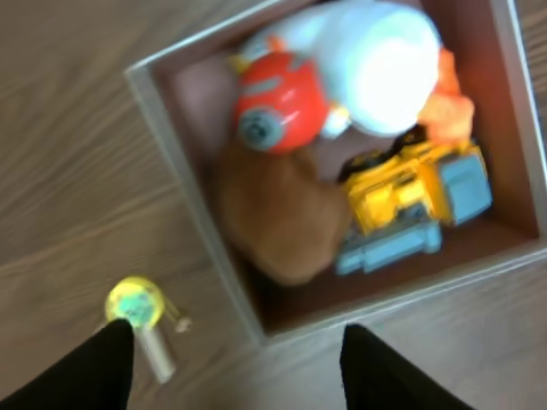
In a depth image where larger numbers mean farther from the camera, which would have the smaller value, the round red toy at <278, 104> or the small yellow trinket at <137, 308>? Return JSON. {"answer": "the round red toy"}
Measuring distance in pixels from the image's bottom edge, which of the white-and-orange plush toy at <381, 62> or the yellow toy truck at <415, 198> is closer? Return JSON. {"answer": "the yellow toy truck"}
If a vertical line through the gripper splits the frame and I delete the piece holding the yellow toy truck at <415, 198>, is it the right or left piece that gets deleted? Return JSON. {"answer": "right"}
With fake shallow focus locked on the nearest part of the scene, which of the white-and-orange plush toy at <381, 62> or the small yellow trinket at <137, 308> would look crisper? Return JSON. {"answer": "the white-and-orange plush toy"}
From the camera's view, does the small yellow trinket at <137, 308> add to the count of things on the gripper's right side? Return JSON. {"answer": "no"}
When shrinking the frame from the left edge only, which survives the crop longest, the white-and-orange plush toy at <381, 62> or the round red toy at <278, 104>? Return JSON. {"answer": "the white-and-orange plush toy"}
